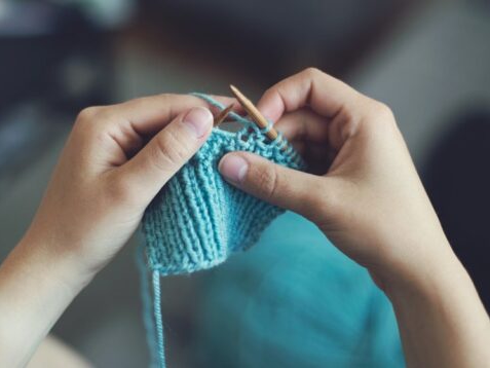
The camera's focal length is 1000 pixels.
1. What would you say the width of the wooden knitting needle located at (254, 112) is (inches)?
0.2 inches
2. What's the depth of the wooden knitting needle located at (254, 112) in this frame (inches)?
21.1 inches
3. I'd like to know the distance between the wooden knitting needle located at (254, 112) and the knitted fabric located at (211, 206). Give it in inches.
2.3 inches
